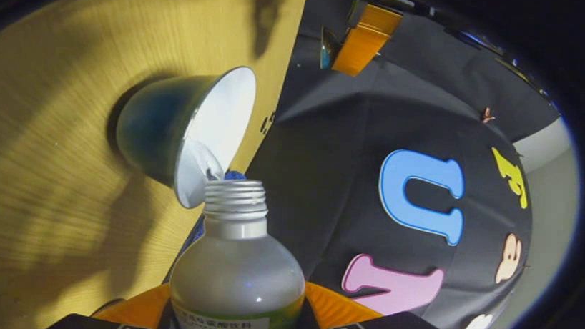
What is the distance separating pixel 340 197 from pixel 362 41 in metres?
0.493

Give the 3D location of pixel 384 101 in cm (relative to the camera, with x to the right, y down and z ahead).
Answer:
(27.4, -20.9, 59.9)

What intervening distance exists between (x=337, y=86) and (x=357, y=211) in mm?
394

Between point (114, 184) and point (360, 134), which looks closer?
point (114, 184)

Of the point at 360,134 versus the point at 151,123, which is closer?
the point at 151,123

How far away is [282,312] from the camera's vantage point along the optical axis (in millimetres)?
73

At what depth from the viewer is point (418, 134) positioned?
58.6 centimetres

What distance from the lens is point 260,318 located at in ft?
0.220

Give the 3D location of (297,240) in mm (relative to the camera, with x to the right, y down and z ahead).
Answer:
(17, 206, 520)

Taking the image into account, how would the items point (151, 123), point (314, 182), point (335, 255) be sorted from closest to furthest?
point (151, 123)
point (335, 255)
point (314, 182)

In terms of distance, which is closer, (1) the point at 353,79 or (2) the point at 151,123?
(2) the point at 151,123

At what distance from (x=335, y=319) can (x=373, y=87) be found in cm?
65.9

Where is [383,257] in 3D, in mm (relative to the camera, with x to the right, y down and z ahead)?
(242, 246, 490)

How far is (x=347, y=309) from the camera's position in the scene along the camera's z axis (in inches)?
3.34

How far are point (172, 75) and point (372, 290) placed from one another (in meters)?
0.582

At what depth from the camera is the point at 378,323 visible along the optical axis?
0.066 m

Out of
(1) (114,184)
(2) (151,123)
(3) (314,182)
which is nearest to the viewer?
(2) (151,123)

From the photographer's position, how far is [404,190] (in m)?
0.575

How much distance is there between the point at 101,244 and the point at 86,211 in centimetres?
3.8

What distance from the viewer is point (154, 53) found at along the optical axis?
0.276 feet

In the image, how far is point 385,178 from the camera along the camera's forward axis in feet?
1.918

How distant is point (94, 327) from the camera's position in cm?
3.6

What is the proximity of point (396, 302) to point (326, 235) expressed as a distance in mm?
283
